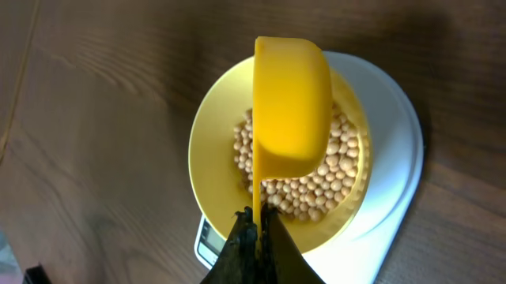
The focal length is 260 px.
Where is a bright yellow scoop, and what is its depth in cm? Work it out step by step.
Position in the image: (292, 102)
Opposite edges: (253, 129), (330, 129)
Size in the image = 330 - 253 = 77 px
Physical size ~ 3.0 cm
Depth = focal length * physical size / size in the image = 260 * 3.0 / 77 = 10.1 cm
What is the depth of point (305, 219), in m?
0.168
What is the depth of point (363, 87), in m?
0.166
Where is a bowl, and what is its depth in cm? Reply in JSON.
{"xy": [213, 118], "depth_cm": 18.8}
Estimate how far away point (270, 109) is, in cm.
9.2
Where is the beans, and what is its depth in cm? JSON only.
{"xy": [340, 165], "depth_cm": 15.8}
